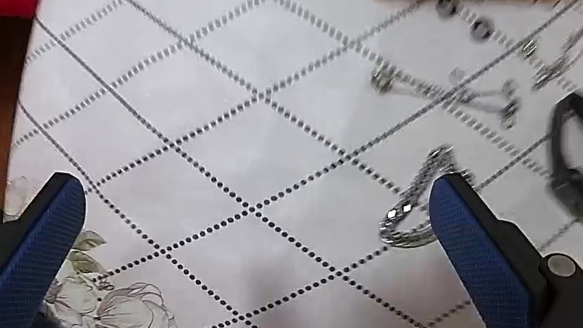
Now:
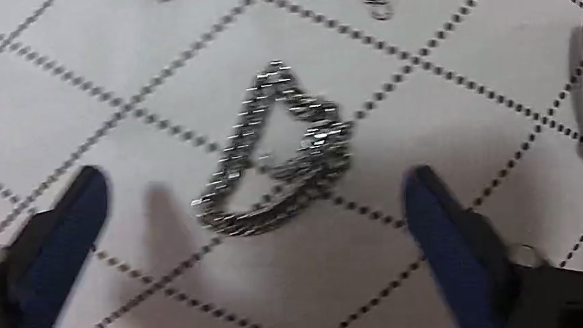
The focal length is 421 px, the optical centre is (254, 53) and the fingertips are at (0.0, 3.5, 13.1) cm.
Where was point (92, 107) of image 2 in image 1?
[323, 152]
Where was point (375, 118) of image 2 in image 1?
[490, 188]
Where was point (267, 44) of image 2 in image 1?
[439, 133]
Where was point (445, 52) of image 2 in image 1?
[537, 155]
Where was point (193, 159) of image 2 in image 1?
[384, 195]
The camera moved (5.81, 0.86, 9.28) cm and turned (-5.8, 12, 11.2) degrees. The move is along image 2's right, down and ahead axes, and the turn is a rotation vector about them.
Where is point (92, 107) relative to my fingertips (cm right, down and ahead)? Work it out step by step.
In image 1: (323, 152)
Lens distortion: too large to triangulate
Depth ≈ 14.9 cm
Right of the camera ≈ -6.1 cm
Down from the camera ≈ 2.0 cm
From the fingertips = (right, down, depth) − fingertips = (-6.1, 2.0, 14.9) − (0.0, 3.5, 13.1) = (-6.1, -1.5, 1.8) cm
Between the fingers? no
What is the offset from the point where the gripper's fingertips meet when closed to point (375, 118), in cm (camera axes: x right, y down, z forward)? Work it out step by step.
In image 1: (490, 188)
Lens distortion: too large to triangulate
Depth ≈ 14.3 cm
Right of the camera ≈ 4.3 cm
Down from the camera ≈ 2.3 cm
From the fingertips = (right, down, depth) − fingertips = (4.3, 2.3, 14.3) − (0.0, 3.5, 13.1) = (4.3, -1.2, 1.2) cm
Between the fingers? maybe
